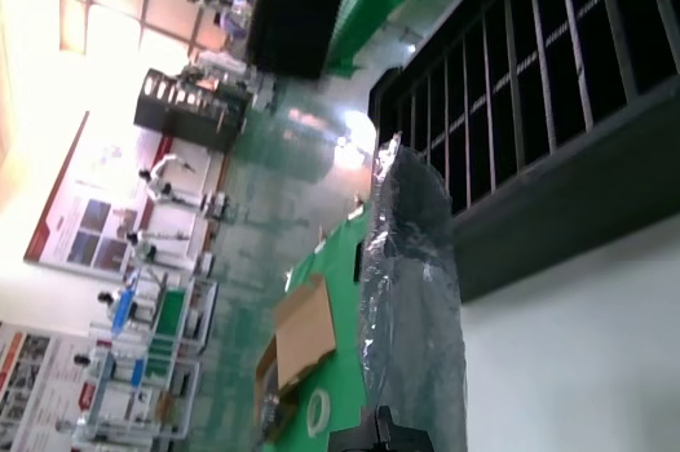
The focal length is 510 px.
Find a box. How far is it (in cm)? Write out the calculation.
Position in the image: (303, 340)
Opposite edges: (270, 441), (321, 276)
Size in pixels = √((321 - 270)² + (441 - 276)²) = 173 px
Actual size ≈ 43.1 cm
Distance = focal length · actual size / size in pixels = 510 · 43.1 / 173 = 127.1 cm
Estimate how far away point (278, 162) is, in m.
5.558
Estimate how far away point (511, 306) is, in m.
0.621
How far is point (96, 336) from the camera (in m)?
6.765
